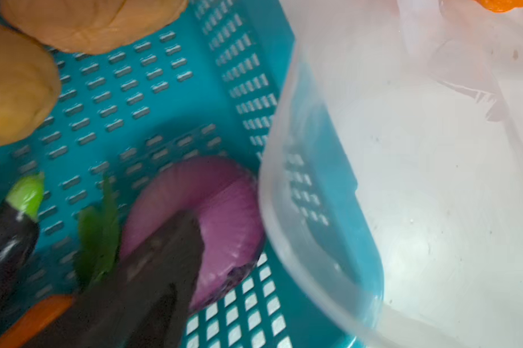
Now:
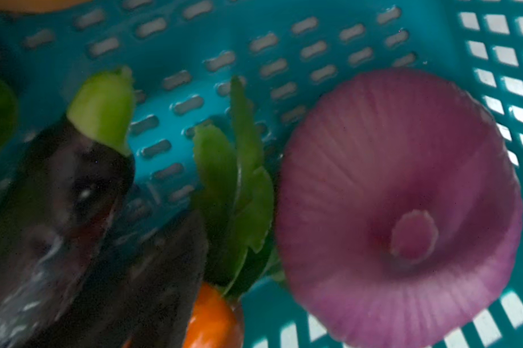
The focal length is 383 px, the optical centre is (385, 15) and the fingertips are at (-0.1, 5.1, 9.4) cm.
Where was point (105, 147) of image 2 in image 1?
[25, 216]
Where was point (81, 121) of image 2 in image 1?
[13, 201]
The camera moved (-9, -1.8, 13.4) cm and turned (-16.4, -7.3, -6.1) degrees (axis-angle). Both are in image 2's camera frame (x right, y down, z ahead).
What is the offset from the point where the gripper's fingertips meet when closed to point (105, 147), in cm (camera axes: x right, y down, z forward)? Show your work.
Same point in image 1: (25, 216)
Lens distortion: small, but non-square pixels can throw off triangulation
Depth by eye ≈ 10.1 cm
Right of the camera ≈ -7.4 cm
Down from the camera ≈ 3.3 cm
From the fingertips = (right, down, depth) − fingertips = (-7.4, 3.3, 10.1) − (-0.1, 5.1, 9.4) = (-7.3, -1.8, 0.7) cm
Is that point where the fingertips would close? no
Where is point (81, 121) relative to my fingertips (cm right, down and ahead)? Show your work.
Same point in image 1: (13, 201)
Lens distortion: small, but non-square pixels can throw off triangulation
Depth by eye ≈ 9.7 cm
Right of the camera ≈ -7.8 cm
Down from the camera ≈ 2.5 cm
From the fingertips = (right, down, depth) − fingertips = (-7.8, 2.5, 9.7) − (-0.1, 5.1, 9.4) = (-7.7, -2.6, 0.3) cm
Is that point where the fingertips would close? no
